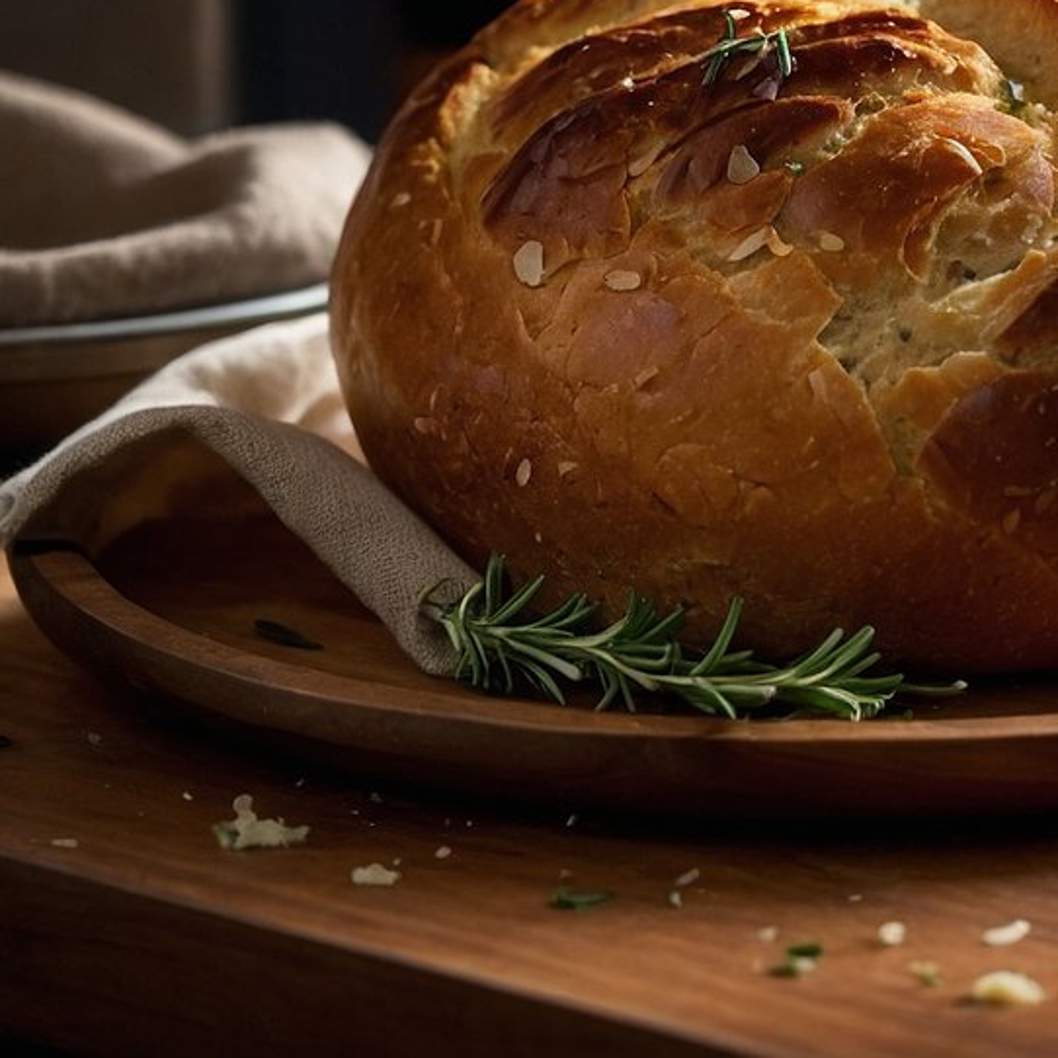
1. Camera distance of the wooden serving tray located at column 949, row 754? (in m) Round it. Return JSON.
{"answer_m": 0.68}
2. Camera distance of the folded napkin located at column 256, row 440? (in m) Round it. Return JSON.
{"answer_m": 0.79}
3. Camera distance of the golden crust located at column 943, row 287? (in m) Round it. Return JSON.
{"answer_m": 0.73}
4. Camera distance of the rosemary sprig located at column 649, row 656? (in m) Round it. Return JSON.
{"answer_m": 0.72}
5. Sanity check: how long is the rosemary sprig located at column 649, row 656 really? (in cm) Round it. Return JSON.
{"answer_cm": 9}
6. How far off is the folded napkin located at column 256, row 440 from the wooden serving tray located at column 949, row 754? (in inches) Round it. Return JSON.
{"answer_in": 7}
